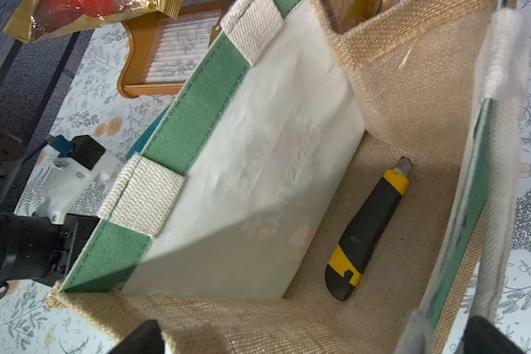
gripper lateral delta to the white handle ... Right 2.8 in.
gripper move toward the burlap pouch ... Right 2.6 in / up 1.8 in / forward 5.6 in.
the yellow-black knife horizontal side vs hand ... Right.
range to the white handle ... 4.6 in.
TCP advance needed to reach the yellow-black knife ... 8.1 in.
